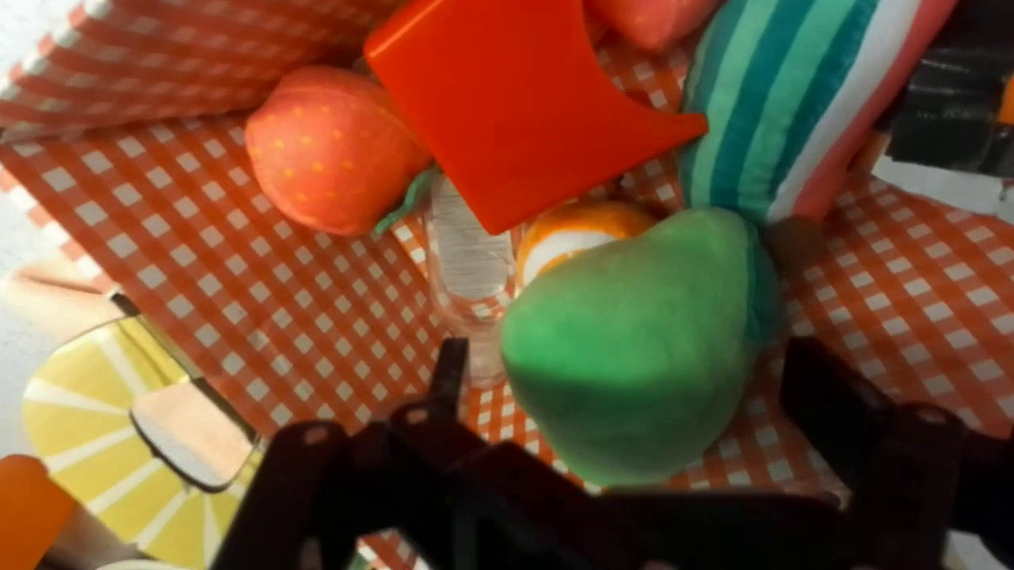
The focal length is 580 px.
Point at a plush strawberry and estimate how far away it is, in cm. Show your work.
Pixel: (329, 150)
Opposite edges: (273, 91), (391, 209)
Size in the image = sqrt((391 - 273)**2 + (209 - 91)**2) = 167 px
Actual size ~ 4.7 cm
Distance from the camera = focal length * actual size / size in the image = 580 * 4.7 / 167 = 16.3 cm
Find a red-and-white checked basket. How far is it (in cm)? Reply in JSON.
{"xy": [261, 317], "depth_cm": 17.4}
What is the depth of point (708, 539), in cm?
8.6
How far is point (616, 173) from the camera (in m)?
0.16
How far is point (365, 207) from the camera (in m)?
0.18
